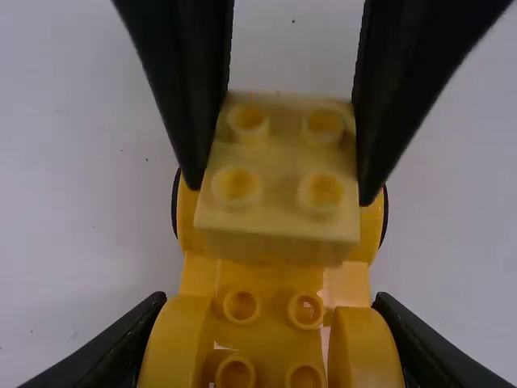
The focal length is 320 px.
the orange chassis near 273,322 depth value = 0.08 metres
